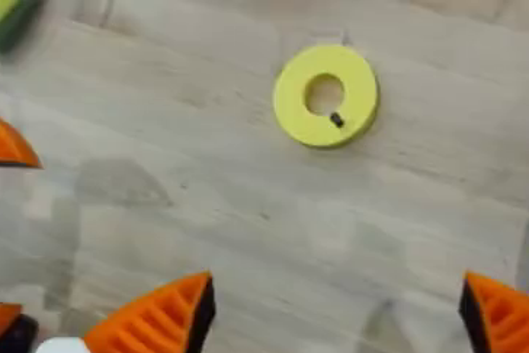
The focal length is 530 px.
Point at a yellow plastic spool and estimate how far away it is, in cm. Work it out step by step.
Location: (318, 130)
Edges: (273, 96), (378, 96)
Apparent size = 378 - 273 = 105 px
Real size ≈ 9.1 cm
Depth = focal length × real size / apparent size = 530 × 9.1 / 105 = 45.9 cm
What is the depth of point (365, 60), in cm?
45.9
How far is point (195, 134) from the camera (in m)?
0.492
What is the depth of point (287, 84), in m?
0.459
